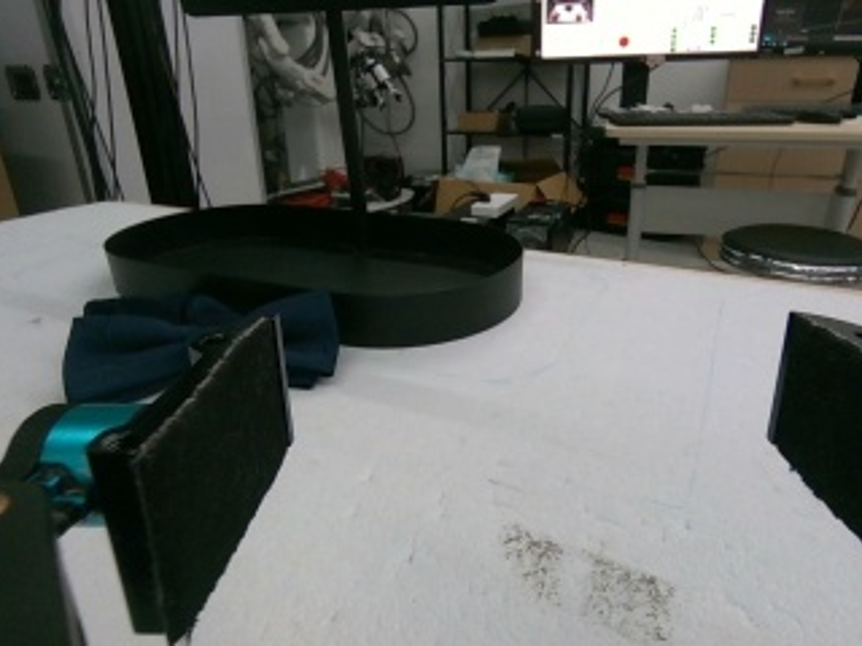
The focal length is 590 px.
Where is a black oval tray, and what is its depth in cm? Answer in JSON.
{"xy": [418, 275], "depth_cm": 40.7}
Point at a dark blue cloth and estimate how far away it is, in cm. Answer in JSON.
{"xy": [133, 337], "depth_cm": 26.8}
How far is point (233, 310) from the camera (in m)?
0.33
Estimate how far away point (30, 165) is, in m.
2.01
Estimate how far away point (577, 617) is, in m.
0.15
